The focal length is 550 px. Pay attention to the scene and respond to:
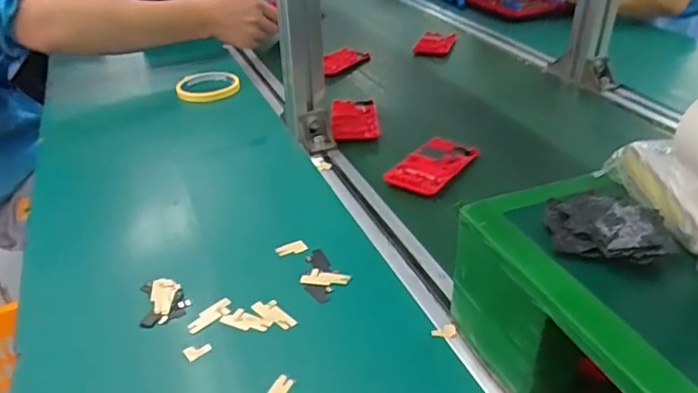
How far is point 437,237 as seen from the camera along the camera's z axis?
570 millimetres

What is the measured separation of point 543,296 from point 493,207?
0.079 metres

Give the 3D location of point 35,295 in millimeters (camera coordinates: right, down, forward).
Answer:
(-672, 214, 1189)

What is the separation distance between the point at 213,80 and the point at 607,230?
0.654 metres

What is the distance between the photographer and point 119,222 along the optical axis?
43.24 inches

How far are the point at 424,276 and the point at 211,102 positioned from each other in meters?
0.465

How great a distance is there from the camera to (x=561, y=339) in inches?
12.91

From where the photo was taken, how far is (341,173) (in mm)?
628

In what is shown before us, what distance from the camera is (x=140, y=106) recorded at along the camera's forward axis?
84.5 cm

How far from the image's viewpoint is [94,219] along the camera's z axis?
1098mm

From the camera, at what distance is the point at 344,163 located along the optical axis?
637 millimetres

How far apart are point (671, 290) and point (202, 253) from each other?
0.947m

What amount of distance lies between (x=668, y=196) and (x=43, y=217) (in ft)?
3.604

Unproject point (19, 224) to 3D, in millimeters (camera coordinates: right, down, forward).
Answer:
(-582, 50, 979)

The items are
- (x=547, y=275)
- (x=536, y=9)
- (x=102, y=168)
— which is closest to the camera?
(x=547, y=275)

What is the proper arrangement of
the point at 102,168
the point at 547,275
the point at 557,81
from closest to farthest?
1. the point at 547,275
2. the point at 557,81
3. the point at 102,168

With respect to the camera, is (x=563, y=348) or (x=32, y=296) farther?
(x=32, y=296)

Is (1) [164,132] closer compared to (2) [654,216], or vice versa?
(2) [654,216]

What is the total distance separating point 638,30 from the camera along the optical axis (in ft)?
3.398

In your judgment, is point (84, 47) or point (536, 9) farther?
point (536, 9)

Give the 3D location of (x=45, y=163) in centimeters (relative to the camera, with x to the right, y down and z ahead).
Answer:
(-54.6, -5.9, 99.5)

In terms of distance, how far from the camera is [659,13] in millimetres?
1040

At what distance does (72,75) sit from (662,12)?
3.490 ft
